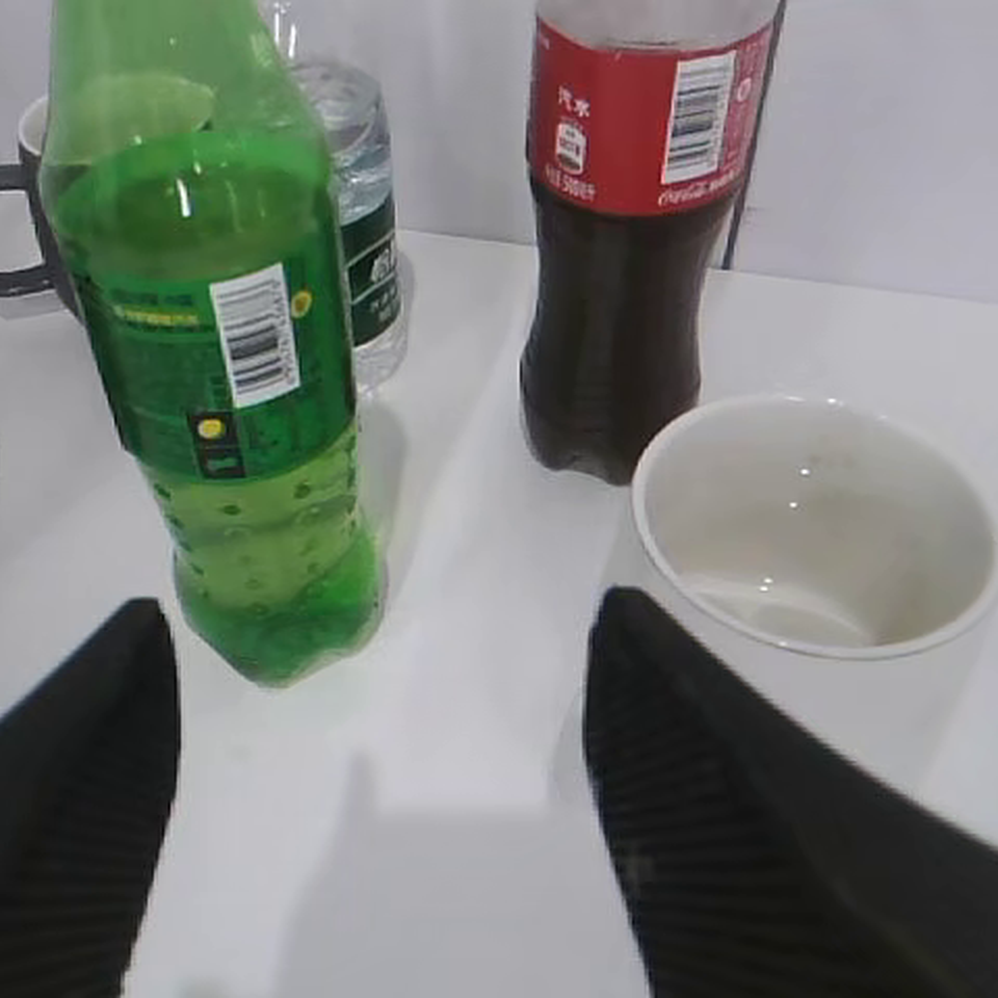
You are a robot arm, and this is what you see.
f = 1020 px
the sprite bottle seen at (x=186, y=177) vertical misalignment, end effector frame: 4.2 cm up
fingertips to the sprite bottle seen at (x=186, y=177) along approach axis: 9.8 cm
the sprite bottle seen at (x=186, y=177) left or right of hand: Left
